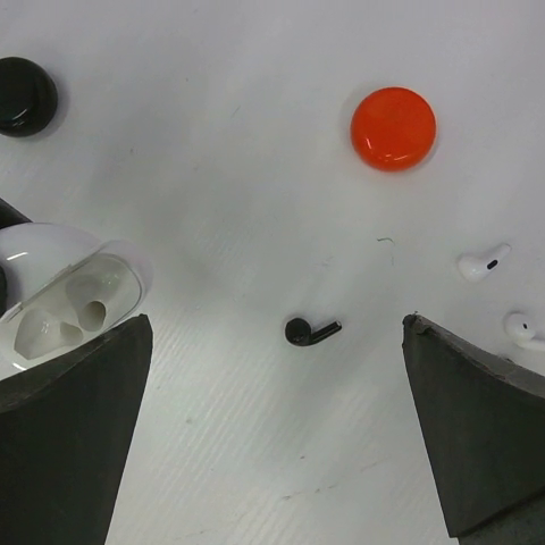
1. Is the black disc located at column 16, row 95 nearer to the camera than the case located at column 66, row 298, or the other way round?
the case
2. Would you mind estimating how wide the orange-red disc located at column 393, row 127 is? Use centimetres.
4.8cm
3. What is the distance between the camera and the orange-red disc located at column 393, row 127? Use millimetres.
251mm
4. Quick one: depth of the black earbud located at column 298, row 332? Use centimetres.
25.5cm
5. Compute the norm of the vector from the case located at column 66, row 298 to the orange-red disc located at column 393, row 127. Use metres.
0.202m
